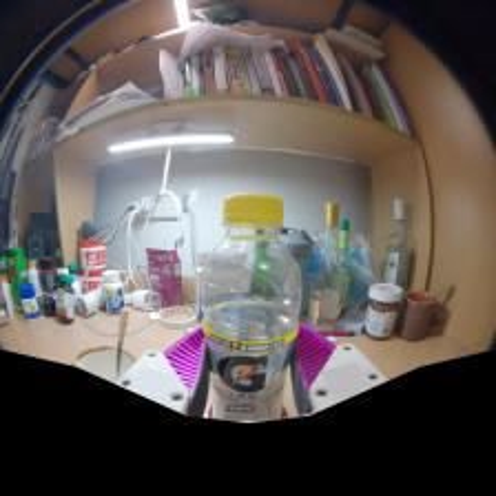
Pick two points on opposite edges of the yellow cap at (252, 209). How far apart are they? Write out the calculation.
Real size: about 1.6 cm
Edges: (252, 193), (252, 226)
Size in pixels = 226 - 193 = 33 px
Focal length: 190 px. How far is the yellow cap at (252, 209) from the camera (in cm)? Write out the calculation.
Depth = focal length * real size / size in pixels = 190 * 1.6 / 33 = 9.2 cm
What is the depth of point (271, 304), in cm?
9.0
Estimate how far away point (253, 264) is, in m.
0.091
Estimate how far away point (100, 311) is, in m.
0.387
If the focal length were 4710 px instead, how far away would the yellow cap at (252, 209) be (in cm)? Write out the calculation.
Depth = focal length * real size / size in pixels = 4710 * 1.6 / 33 = 228.4 cm
